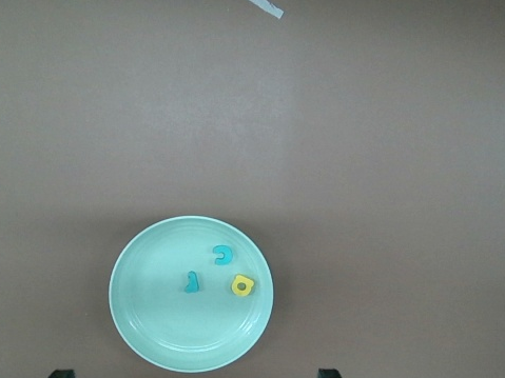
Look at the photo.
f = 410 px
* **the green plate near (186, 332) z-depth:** 51.8 cm
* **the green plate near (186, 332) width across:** 19.5 cm
